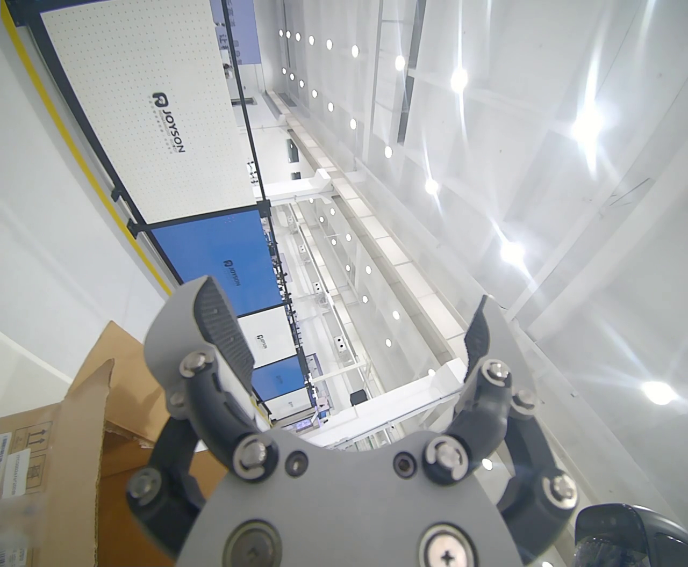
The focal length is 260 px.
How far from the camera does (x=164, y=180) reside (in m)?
1.94

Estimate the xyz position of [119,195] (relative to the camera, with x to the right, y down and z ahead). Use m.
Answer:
(-1.794, -0.681, 1.888)

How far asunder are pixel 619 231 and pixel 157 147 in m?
5.49

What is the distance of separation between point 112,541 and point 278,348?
12.208ft

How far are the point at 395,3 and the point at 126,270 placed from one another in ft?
22.70

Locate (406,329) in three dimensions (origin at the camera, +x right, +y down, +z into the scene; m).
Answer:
(1.516, 1.266, 7.053)

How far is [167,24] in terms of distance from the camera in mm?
1374

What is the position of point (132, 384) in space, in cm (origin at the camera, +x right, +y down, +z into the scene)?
(-34.1, 15.8, 38.2)

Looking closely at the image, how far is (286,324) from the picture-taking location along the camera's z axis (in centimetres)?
364.7

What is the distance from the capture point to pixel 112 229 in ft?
5.84

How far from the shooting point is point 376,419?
5.88 meters

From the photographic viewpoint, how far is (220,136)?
6.182ft

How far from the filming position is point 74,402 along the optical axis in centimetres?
25.2

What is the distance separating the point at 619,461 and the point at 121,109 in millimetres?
7678

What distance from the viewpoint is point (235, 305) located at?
3.08 m

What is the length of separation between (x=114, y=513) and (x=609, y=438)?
6.40 metres

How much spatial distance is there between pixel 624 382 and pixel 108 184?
270.88 inches

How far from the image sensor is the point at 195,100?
168.7 cm

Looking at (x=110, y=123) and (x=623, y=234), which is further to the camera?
(x=623, y=234)

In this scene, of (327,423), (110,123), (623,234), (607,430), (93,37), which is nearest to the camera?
(93,37)

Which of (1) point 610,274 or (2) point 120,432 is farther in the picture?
(1) point 610,274

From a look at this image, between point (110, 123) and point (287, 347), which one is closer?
point (110, 123)

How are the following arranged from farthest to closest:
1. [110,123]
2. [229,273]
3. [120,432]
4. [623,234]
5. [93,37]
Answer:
[623,234] → [229,273] → [110,123] → [93,37] → [120,432]
